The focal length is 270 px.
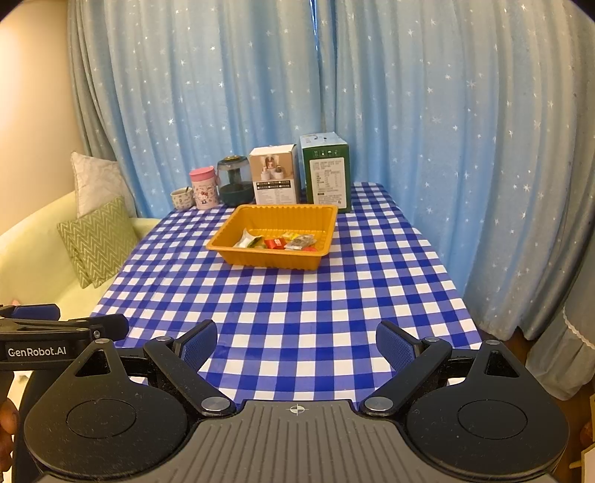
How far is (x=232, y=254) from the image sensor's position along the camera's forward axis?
60.8 centimetres

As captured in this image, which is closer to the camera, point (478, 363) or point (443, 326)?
point (478, 363)

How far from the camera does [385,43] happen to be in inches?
28.69

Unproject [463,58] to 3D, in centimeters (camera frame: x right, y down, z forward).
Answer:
(58.6, -70.0, 65.8)

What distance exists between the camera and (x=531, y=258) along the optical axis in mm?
876

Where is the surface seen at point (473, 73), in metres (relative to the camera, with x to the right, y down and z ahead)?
(0.637, -0.661, 0.683)

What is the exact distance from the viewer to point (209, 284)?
0.590 metres

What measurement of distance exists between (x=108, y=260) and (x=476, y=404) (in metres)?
1.571

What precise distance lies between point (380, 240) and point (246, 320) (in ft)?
1.229

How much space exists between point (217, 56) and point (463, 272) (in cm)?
148.1

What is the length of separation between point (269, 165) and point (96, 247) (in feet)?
3.430

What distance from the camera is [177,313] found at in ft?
1.697

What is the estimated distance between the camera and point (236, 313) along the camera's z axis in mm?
508

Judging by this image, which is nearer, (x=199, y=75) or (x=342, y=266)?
(x=342, y=266)

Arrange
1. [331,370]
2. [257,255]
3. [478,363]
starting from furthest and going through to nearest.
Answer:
1. [257,255]
2. [331,370]
3. [478,363]

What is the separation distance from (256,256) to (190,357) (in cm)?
50.5

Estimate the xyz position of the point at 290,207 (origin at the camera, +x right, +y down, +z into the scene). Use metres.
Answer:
(-0.015, -0.130, 0.715)

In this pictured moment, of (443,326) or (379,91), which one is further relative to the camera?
(379,91)

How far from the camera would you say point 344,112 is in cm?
91.4

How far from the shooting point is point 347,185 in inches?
29.83

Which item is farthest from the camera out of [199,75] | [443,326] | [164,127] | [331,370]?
[164,127]

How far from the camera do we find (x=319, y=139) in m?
0.785

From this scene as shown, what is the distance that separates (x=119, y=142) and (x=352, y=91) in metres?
1.305
